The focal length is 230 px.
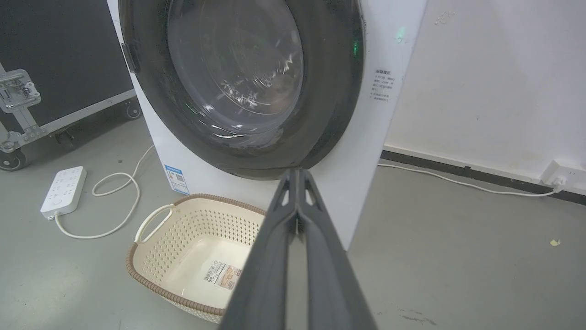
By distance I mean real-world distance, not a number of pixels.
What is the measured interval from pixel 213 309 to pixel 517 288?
2.481 feet

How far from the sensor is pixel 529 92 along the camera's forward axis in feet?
2.27

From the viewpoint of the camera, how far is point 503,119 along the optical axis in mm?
761

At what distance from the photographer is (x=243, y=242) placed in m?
0.63

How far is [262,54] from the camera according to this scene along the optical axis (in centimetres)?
42.6

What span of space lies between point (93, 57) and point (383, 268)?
140.7 cm

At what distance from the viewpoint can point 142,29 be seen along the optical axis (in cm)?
43.0

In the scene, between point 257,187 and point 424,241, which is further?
point 424,241

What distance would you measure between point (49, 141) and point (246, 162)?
1.19 m

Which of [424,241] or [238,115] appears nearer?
[238,115]

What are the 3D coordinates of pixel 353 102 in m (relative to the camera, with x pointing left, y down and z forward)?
(-0.091, -0.089, 0.328)

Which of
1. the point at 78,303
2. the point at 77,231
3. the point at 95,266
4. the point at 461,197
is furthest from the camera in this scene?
the point at 461,197

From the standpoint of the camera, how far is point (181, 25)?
1.469ft

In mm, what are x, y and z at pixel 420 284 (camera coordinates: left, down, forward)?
(-337, 315, 570)

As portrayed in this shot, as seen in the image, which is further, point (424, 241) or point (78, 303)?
point (424, 241)

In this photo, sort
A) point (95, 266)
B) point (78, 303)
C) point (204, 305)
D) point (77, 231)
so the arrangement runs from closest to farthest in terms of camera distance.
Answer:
point (204, 305) → point (78, 303) → point (95, 266) → point (77, 231)

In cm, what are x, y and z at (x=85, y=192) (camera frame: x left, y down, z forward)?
(75.9, 10.8, 80.1)

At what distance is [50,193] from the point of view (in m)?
0.75

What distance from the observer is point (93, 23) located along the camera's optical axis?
915mm

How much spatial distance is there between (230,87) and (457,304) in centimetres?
75.1

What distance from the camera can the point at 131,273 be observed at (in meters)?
0.42

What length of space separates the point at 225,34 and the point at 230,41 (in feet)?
0.05

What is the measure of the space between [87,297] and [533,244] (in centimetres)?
126.9
